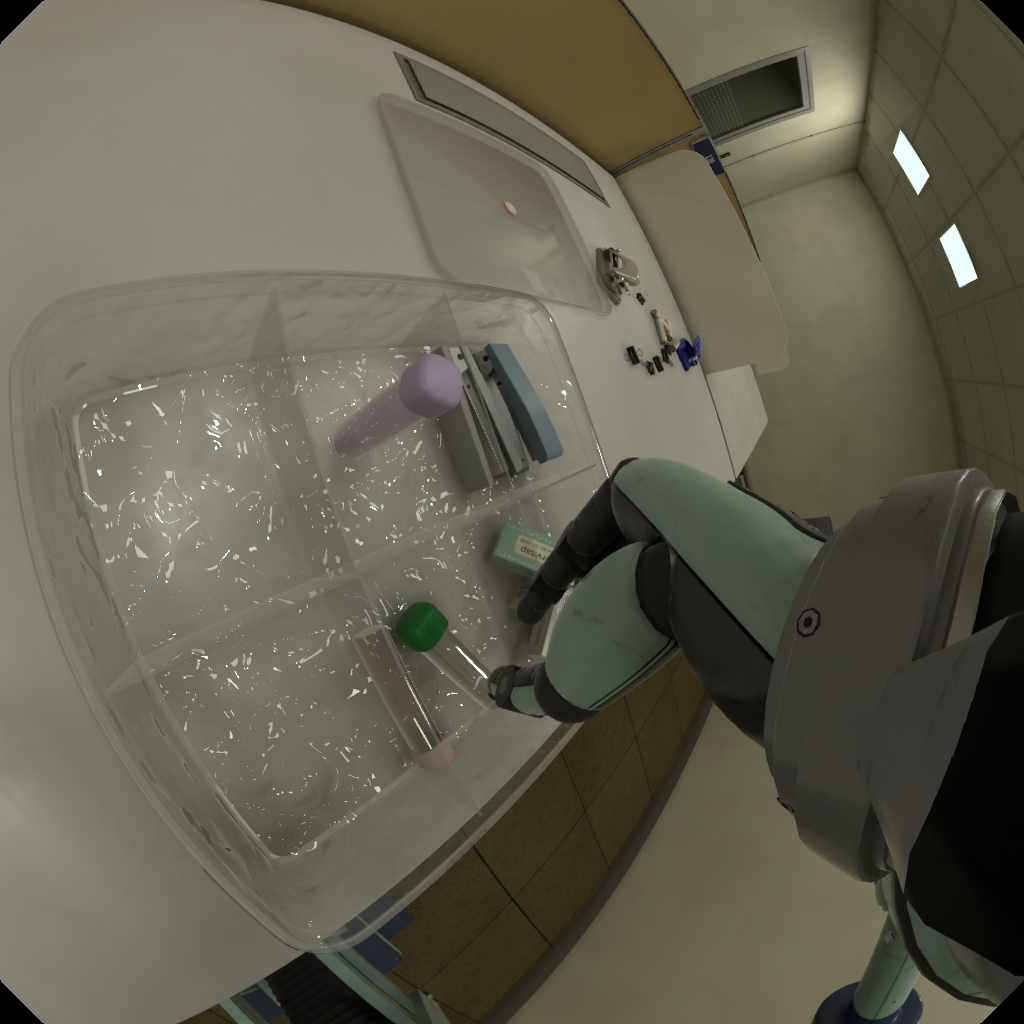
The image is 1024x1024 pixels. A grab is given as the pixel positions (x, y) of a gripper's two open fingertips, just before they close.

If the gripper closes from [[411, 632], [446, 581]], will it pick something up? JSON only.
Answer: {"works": false, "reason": "finger_hits_object"}

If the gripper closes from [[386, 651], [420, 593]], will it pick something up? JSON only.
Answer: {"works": true}

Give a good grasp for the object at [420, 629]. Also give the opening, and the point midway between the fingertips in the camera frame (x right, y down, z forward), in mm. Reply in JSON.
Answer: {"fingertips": [[389, 597], [428, 653]], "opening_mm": 38, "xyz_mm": [-54, 60, 208]}

